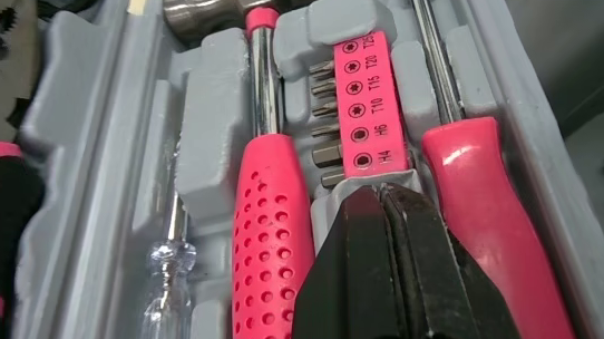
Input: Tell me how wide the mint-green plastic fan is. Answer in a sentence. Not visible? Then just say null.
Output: null
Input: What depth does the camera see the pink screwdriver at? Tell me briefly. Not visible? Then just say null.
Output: Maybe 9.4 cm.
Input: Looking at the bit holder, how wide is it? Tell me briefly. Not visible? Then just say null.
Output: The bit holder: about 1.6 cm.
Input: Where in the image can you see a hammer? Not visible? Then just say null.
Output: column 263, row 224
